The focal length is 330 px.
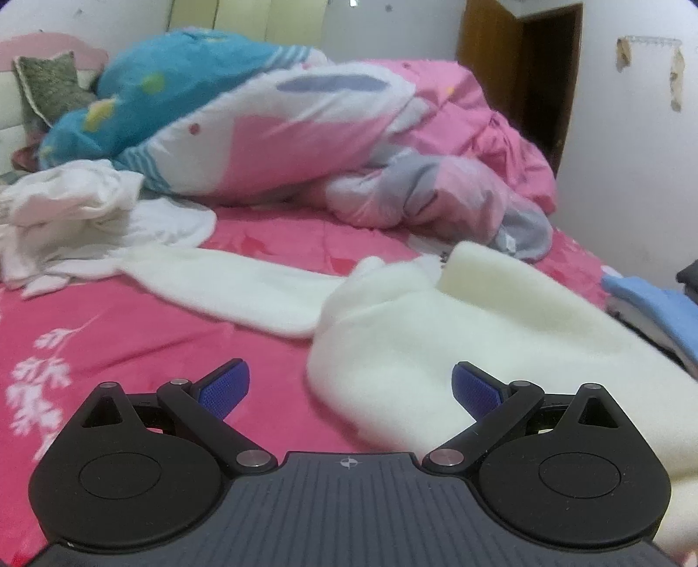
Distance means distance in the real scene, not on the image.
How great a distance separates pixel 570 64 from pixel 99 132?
8.127 ft

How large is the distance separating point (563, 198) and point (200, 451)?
86.99 inches

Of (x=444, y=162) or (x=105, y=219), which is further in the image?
(x=444, y=162)

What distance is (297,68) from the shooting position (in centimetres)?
48.1

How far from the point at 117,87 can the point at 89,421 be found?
70.1cm

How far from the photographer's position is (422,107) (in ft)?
2.061

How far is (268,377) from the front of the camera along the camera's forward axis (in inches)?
10.02

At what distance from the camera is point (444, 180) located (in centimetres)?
49.1

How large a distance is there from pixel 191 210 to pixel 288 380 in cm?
40.1

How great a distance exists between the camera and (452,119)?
2.412ft

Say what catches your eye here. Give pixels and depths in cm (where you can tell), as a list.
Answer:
- cream fleece garment [458, 332]
- pink bedsheet [131, 332]: 26.2 cm

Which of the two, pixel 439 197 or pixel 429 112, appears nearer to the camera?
pixel 439 197

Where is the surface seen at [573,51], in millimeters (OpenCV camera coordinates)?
(1470, -1579, 1351)

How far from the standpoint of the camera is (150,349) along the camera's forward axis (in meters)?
0.249

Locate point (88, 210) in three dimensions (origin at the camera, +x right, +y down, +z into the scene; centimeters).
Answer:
(-34.1, -10.2, 31.5)

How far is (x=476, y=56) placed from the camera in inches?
69.92

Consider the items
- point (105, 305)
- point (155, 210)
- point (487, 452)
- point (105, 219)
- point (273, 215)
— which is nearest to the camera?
point (487, 452)

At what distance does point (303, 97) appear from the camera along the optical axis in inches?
18.84
